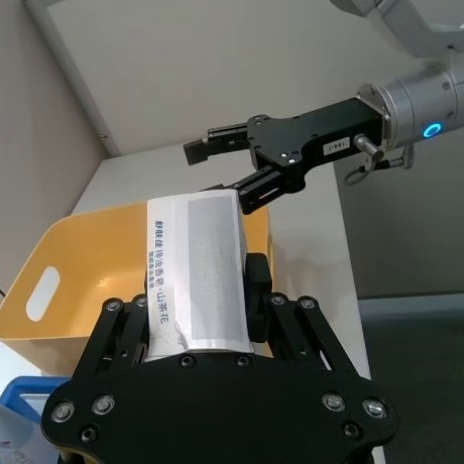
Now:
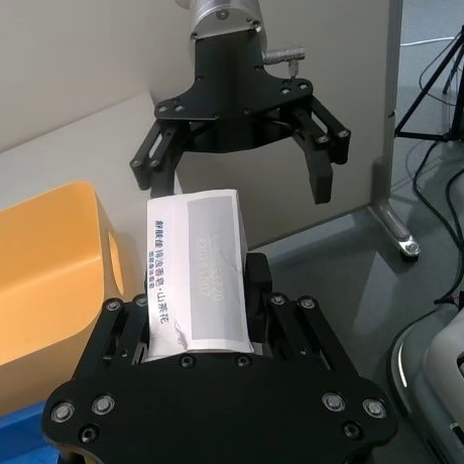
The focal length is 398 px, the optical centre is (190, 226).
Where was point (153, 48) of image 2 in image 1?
[339, 71]
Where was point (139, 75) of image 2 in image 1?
[317, 95]
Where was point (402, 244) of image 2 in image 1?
out of view
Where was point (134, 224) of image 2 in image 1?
[285, 238]
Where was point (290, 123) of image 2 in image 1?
moved
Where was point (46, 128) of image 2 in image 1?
hidden
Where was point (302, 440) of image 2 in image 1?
on the gripper
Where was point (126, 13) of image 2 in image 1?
[321, 33]
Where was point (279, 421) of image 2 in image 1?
on the gripper
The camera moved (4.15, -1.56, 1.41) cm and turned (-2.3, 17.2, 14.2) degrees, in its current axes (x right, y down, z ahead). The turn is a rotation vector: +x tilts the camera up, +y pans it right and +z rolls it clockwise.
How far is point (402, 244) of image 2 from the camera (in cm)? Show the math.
Same point in image 1: out of view, so can't triangulate
Depth by eye ≈ 121.1 cm
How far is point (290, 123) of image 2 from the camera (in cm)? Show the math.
Same point in image 1: it moved, so can't triangulate
Depth by eye ≈ 21.4 cm
